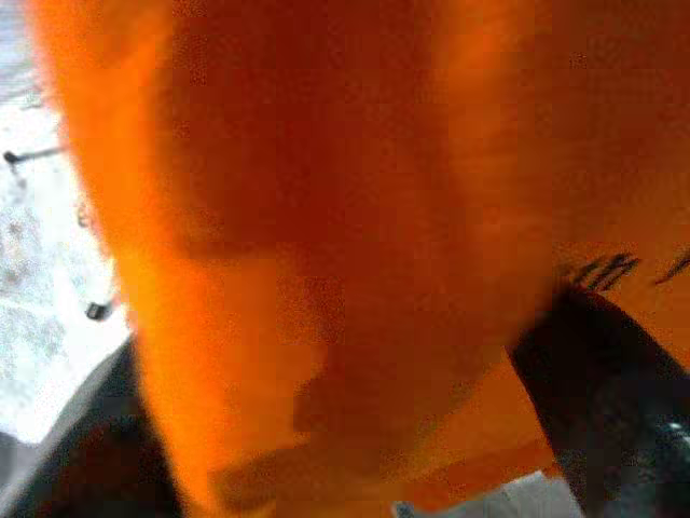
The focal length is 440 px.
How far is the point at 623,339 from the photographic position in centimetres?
6.4

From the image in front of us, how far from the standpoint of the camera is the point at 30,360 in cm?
74.2

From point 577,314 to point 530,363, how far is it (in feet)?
0.044

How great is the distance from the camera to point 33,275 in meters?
0.816

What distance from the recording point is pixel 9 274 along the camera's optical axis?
0.814 meters

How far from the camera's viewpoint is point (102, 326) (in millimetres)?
776

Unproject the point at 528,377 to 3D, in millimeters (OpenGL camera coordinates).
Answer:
(33, -21, -79)

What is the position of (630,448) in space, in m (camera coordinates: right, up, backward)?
(0.038, -0.025, -0.058)

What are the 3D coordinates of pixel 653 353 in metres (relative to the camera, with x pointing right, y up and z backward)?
(0.043, -0.013, -0.061)

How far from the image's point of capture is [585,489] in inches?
2.64

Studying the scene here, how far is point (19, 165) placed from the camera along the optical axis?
0.937 meters

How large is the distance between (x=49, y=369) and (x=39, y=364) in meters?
0.021

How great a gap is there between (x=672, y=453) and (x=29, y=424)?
34.49 inches

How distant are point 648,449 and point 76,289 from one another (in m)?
0.926

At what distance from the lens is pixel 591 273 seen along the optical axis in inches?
3.69

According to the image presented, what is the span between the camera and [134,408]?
0.197ft
